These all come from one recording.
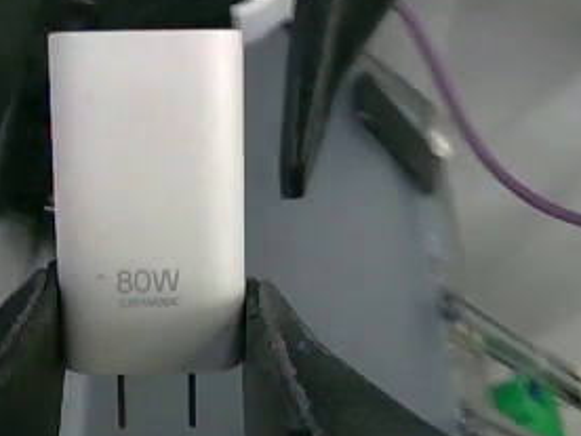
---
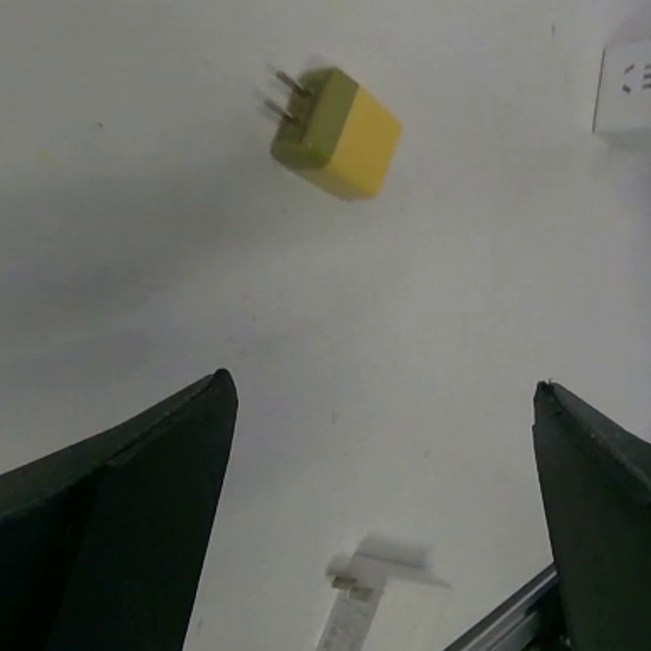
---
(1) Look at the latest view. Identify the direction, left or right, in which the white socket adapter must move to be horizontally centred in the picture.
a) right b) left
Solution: b
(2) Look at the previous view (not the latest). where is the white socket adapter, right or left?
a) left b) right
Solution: a
